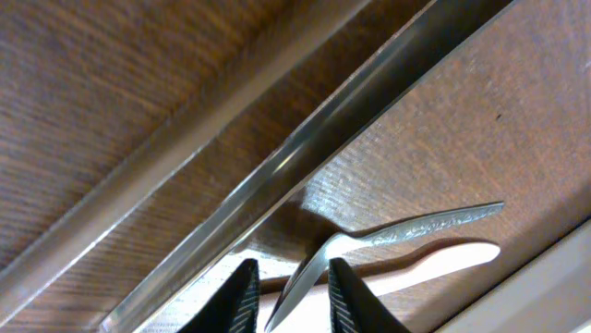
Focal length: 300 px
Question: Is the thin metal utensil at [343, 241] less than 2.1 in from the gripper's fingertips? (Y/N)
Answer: Y

